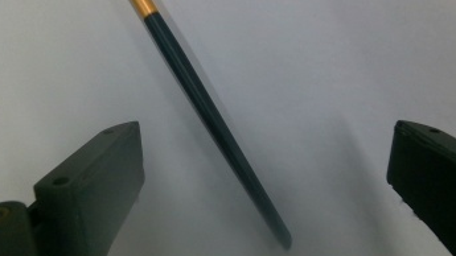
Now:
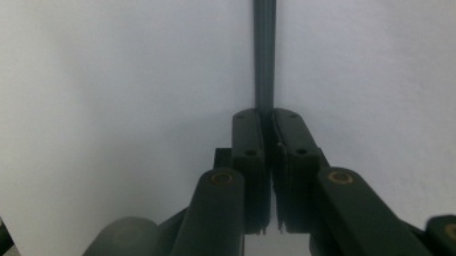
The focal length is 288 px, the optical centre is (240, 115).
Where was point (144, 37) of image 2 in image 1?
[133, 86]
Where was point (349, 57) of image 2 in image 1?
[310, 89]
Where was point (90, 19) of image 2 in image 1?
[87, 75]
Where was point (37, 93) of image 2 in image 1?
[36, 142]
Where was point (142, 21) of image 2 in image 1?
[131, 74]
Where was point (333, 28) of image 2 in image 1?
[293, 66]
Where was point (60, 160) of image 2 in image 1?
hidden
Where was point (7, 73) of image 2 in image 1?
[10, 126]
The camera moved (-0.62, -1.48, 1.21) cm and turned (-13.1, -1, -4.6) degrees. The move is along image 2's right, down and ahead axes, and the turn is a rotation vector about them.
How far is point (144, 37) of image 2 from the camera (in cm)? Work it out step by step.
In image 1: (133, 86)
Lens distortion: small
With the camera's turn undone = (133, 86) rotated by (13.1, 1, 4.6) degrees = (139, 8)
Parallax in y = 8 − 37 = -29 px
Pixels from centre = 8 − 115 = -107 px
Depth = (focal length × move down − pixels from centre × move ahead) ÷ parallax = (288 × (-1.48) − (-107) × 1.21) ÷ (-29) = (-426.24 − (-129.47)) ÷ (-29) = -296.77 ÷ (-29) = 10.2 cm
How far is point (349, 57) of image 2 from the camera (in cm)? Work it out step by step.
In image 1: (310, 89)
Lens distortion: small
With the camera's turn undone = (310, 89) rotated by (13.1, 1, 4.6) degrees = (323, 26)
Parallax in y = 26 − 57 = -31 px
Pixels from centre = 26 − 115 = -89 px
Depth = (focal length × move down − pixels from centre × move ahead) ÷ parallax = (288 × (-1.48) − (-89) × 1.21) ÷ (-31) = (-426.24 − (-107.69)) ÷ (-31) = -318.55 ÷ (-31) = 10.3 cm
